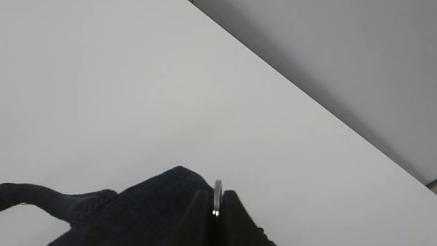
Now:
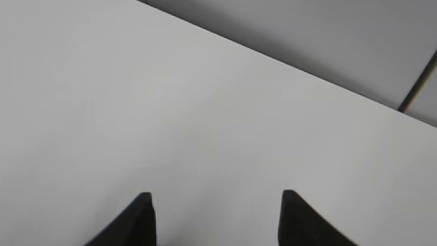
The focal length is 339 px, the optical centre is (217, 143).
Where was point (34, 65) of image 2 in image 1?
[61, 32]
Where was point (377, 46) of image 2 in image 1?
[427, 117]
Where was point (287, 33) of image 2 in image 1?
[334, 79]
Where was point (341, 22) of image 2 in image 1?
[400, 85]
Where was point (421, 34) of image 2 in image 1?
out of view
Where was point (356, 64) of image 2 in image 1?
[395, 128]
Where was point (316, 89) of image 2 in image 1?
[352, 141]
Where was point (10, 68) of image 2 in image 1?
[33, 26]
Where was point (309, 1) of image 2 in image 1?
[375, 55]
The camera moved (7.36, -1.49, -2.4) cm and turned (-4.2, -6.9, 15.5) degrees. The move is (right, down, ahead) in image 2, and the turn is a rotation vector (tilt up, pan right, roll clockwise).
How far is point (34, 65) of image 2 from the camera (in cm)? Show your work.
In image 1: (61, 32)
Lens distortion: small
With the camera's turn undone = (61, 32) rotated by (4.2, 6.9, -15.5) degrees = (79, 50)
Disparity in x = 79 − 34 = 45 px
Pixels from centre = 79 − 217 = -138 px
Depth = (focal length × move right − pixels from centre × move ahead) / disparity = (339 × 7.36 − (-138) × (-2.4)) / 45 = (2495.04 − 331.2) / 45 = 2163.84 / 45 = 48.1 cm
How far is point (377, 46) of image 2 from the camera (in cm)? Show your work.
In image 1: (427, 117)
Lens distortion: small
With the camera's turn undone = (427, 117) rotated by (4.2, 6.9, -15.5) degrees = (472, 22)
Disparity in x = 472 − 377 = 95 px
Pixels from centre = 472 − 217 = 255 px
Depth = (focal length × move right − pixels from centre × move ahead) / disparity = (339 × 7.36 − 255 × (-2.4)) / 95 = (2495.04 − (-612)) / 95 = 3107.04 / 95 = 32.7 cm
